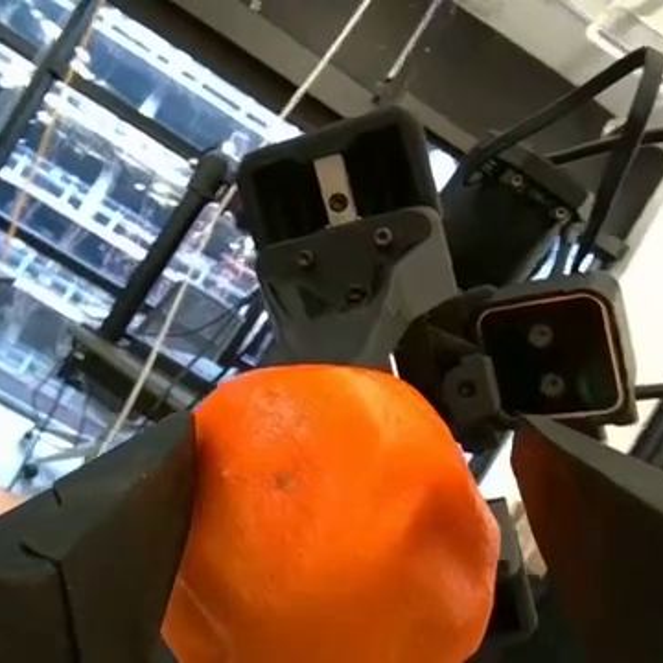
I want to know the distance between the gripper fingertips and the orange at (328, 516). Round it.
0.02 meters

